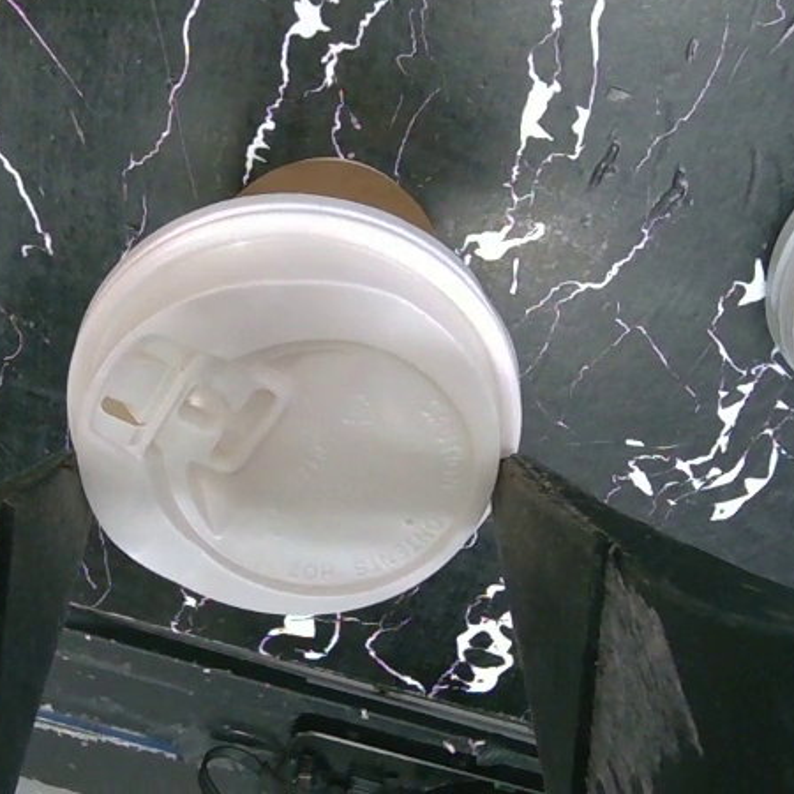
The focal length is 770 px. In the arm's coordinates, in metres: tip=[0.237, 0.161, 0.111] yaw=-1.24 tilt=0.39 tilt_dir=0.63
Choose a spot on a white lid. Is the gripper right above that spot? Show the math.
White lid: at (292, 380)
Where the gripper would land: (287, 468)
Gap right in the image ≈ 0.003 m
Gap up in the image ≈ 0.023 m
Image right, in the arm's axes = (cos(yaw), sin(yaw)) = (cos(-1.24), sin(-1.24)) = (0.325, -0.946)
Image up, in the arm's axes = (-sin(yaw), cos(yaw)) = (0.946, 0.325)
Move = gap right × image right + gap up × image up = 0.003 × (0.325, -0.946) + 0.023 × (0.946, 0.325) = (0.023, 0.005) m
New position = tip + move = (0.237, 0.161) + (0.023, 0.005) = (0.260, 0.166) m
Length of the move = √(0.023² + 0.005²) = 0.024 m
Lined up (within 0.02 m)? 0.024 ≥ 0.02, so no
